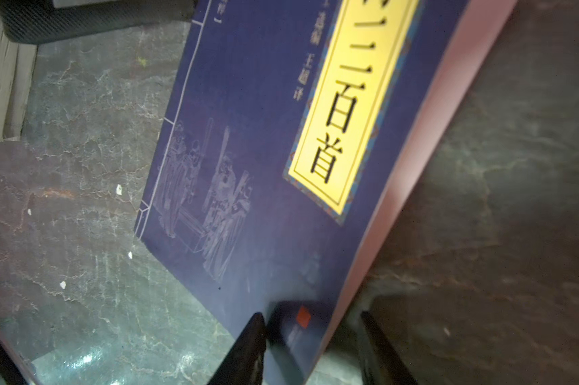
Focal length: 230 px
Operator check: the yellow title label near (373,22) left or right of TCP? right
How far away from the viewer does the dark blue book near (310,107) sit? about 3.4 inches
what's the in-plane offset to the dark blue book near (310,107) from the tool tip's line 0.0 inches left, 3.1 inches up
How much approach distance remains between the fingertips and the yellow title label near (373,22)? about 1.0 inches
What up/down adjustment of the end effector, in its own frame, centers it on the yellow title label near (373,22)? 4.0 inches up
